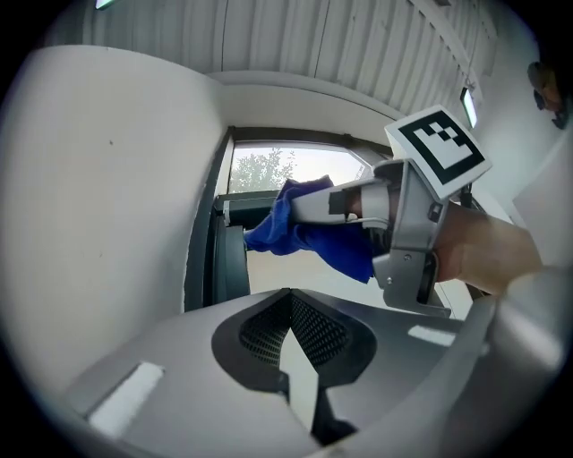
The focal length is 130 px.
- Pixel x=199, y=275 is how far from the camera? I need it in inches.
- 6.9 in
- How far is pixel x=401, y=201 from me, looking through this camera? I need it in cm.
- 7.2 cm
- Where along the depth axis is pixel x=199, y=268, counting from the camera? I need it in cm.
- 18.1 cm
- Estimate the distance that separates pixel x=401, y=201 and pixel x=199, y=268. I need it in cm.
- 25.0 cm
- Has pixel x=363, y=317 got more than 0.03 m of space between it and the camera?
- yes
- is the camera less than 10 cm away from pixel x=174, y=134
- no
